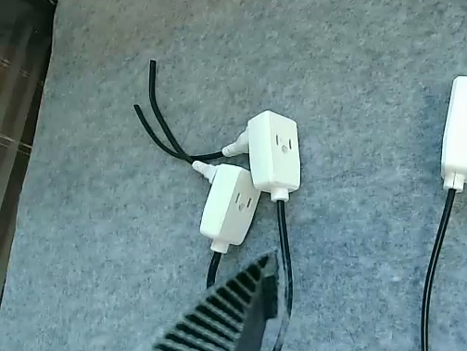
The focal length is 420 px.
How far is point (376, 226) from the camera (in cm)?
26.6
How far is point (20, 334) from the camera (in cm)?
42.0
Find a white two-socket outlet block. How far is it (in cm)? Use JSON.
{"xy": [274, 158], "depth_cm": 27.6}
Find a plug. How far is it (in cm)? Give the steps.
Position in the image: (233, 197)
Endpoints: (216, 250), (241, 168)
Size in pixels = √((241 − 216)² + (250 − 168)²) = 86 px
Physical size ≈ 5.8 cm
Distance = focal length × physical size / size in pixels = 420 × 5.8 / 86 = 28.3 cm
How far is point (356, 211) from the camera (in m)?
0.277
